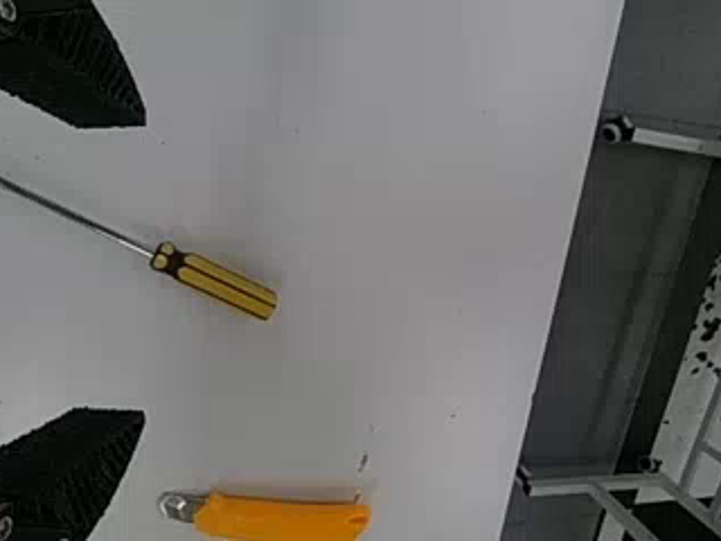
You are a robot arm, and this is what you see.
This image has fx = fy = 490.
What's the depth of the spot at pixel column 143, row 244 in this frame?
A. 6.1cm
B. 13.1cm
C. 28.3cm
D. 61.0cm
C
Next, the distance between the spot at pixel column 16, row 86 and the spot at pixel column 28, row 258.
A. 17.6cm
B. 8.3cm
A
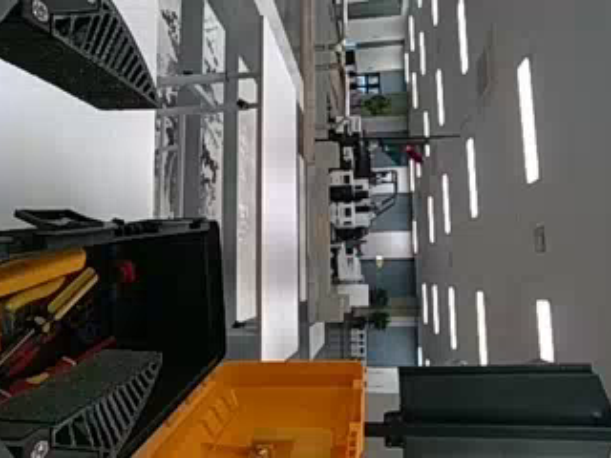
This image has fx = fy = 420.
What's the depth of the spot at pixel column 396, row 41 in this frame?
A. 224.0cm
B. 1819.0cm
C. 450.3cm
D. 905.0cm
D
Next, the distance between the spot at pixel column 222, row 60 and the spot at pixel column 396, row 41.
A. 1572.8cm
B. 727.6cm
B
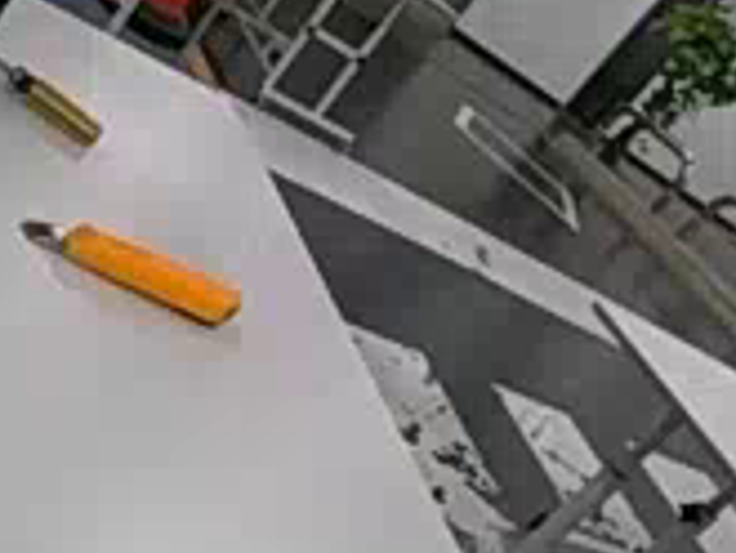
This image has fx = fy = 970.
What's the depth of the spot at pixel column 202, row 492 in this frame?
A. 106.7cm
B. 49.5cm
C. 229.7cm
B
Next, the distance between the spot at pixel column 234, row 519 and the spot at pixel column 640, row 149.
A. 512.9cm
B. 787.5cm
B
